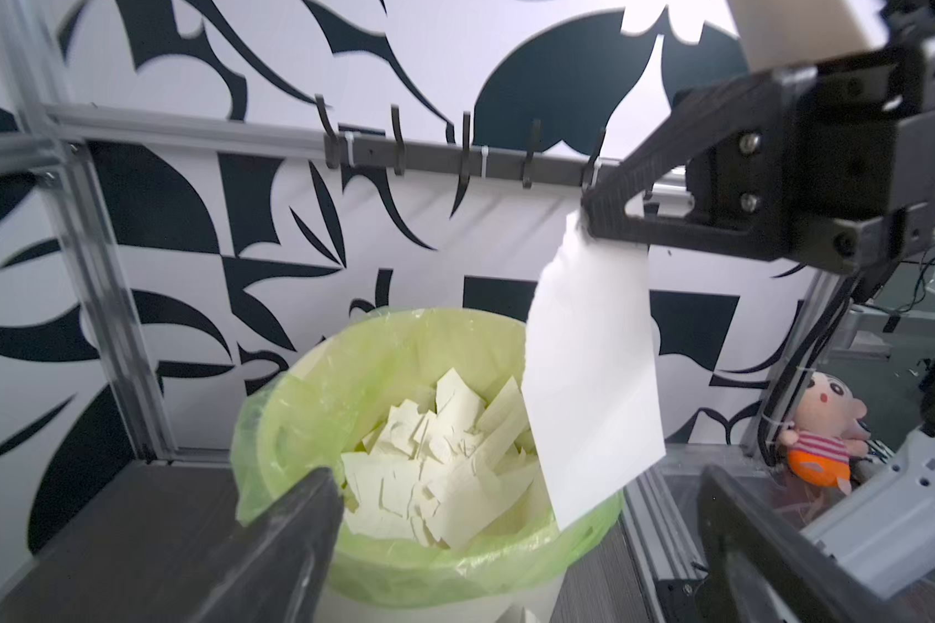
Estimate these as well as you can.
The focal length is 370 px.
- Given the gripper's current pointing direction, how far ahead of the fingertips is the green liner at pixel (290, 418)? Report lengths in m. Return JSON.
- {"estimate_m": 0.138}
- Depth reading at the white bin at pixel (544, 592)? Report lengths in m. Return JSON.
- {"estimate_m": 0.233}
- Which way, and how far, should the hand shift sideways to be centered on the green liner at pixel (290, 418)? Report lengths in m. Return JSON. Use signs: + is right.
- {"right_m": -0.163}
